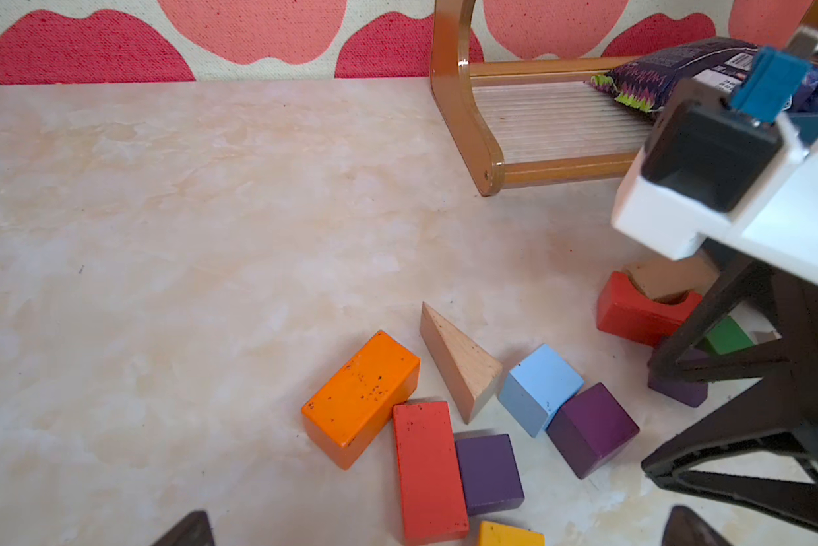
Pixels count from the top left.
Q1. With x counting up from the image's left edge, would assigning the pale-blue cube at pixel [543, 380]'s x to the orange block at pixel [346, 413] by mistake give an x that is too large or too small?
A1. too large

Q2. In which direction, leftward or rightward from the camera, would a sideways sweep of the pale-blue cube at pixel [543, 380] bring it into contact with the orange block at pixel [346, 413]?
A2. leftward

